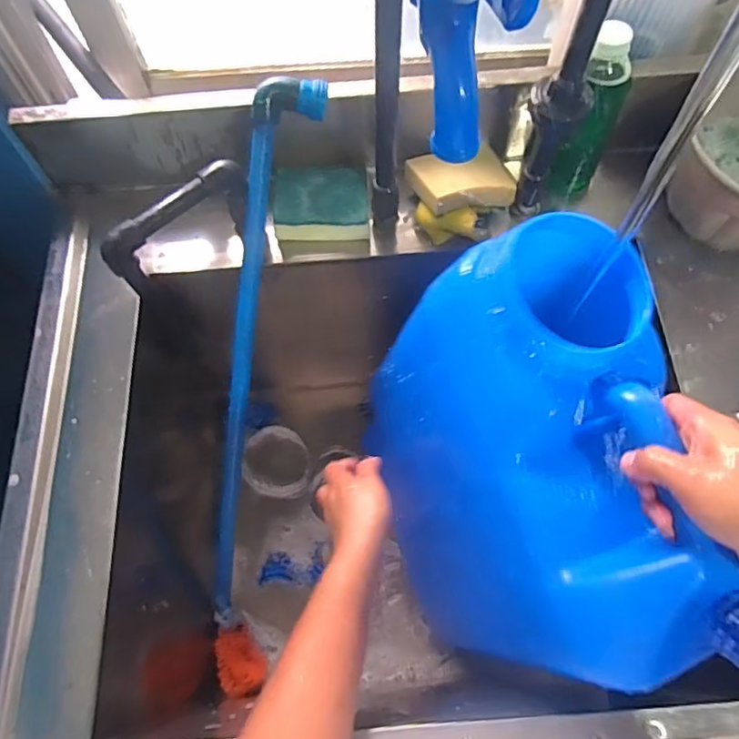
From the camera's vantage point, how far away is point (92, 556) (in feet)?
1.591

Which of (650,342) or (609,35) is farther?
(609,35)

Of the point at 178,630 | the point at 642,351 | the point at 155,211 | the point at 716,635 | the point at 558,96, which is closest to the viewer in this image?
the point at 716,635

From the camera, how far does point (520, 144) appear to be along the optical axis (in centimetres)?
62.6

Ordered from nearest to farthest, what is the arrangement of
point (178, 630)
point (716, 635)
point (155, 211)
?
point (716, 635), point (155, 211), point (178, 630)

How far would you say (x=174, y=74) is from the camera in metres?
0.667

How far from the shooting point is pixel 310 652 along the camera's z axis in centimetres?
38.8

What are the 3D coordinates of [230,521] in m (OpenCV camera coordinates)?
(-0.167, 0.183, 0.694)

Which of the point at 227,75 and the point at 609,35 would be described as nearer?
the point at 609,35

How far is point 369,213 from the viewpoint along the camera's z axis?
0.584m

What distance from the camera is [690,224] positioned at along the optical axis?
1.912ft

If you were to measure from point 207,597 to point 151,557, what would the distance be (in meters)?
0.145

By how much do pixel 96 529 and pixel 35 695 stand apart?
126 mm

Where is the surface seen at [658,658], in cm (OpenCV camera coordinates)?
(17.9, 17.9, 35.7)

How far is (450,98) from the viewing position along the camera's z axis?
0.221 m

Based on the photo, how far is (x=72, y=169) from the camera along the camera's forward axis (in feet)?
2.032

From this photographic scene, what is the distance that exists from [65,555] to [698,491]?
1.565 ft

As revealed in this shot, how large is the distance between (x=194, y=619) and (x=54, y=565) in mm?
276

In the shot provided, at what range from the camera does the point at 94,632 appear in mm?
458

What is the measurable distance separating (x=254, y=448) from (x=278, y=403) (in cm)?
7.7

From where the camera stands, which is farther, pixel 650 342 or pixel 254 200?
pixel 254 200

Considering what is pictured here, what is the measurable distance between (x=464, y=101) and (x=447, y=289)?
0.684 feet

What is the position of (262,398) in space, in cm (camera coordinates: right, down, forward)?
(-15.9, 4.3, 85.9)
